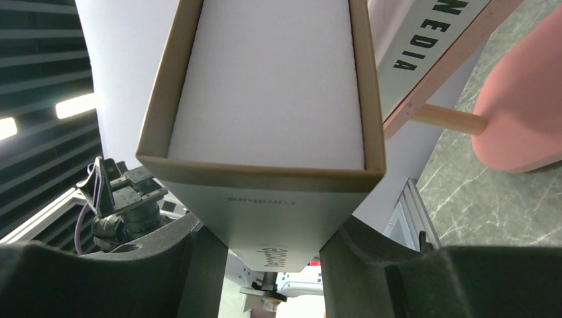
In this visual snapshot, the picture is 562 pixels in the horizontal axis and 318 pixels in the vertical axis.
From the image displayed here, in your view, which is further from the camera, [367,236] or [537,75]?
[537,75]

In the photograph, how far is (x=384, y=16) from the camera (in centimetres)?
19.4

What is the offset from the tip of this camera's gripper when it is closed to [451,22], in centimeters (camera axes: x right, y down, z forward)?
(11.3, -10.6, 3.6)

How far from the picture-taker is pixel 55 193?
8.125ft

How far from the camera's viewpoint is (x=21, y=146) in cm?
207.3

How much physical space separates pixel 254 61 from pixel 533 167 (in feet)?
1.28

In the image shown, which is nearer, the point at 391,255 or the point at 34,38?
the point at 391,255

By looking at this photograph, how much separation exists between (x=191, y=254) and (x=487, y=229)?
45.1 centimetres

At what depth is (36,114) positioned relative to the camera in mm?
2042

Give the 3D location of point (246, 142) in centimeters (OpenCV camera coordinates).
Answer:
(-0.8, -0.3, 6.2)

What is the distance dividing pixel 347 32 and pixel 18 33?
250.5cm

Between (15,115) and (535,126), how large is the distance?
2.61 meters

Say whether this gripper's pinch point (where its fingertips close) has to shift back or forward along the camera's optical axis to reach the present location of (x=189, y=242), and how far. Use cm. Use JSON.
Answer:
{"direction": "back", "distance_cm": 6.8}

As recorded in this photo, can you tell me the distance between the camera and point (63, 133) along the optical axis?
95.05 inches

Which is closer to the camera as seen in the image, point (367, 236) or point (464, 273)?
point (464, 273)

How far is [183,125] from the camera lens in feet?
0.21

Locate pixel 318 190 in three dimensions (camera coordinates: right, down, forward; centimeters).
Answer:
(0.7, 0.7, 6.3)

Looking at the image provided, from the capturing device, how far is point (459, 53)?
0.674ft

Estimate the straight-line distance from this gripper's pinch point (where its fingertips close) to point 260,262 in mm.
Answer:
49

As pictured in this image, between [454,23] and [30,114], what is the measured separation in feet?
8.69

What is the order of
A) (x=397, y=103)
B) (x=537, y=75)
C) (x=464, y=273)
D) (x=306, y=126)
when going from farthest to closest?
(x=537, y=75)
(x=397, y=103)
(x=306, y=126)
(x=464, y=273)

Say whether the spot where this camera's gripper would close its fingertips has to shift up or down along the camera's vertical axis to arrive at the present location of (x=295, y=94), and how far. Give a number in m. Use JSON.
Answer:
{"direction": "up", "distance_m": 0.034}

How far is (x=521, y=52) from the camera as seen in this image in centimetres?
37.3

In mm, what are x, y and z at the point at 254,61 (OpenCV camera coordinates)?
(-8, -24, 72)

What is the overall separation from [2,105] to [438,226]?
2.51 m

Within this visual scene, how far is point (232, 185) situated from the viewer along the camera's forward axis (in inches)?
2.49

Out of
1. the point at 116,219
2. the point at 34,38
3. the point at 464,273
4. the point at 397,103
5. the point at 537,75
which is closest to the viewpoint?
the point at 464,273
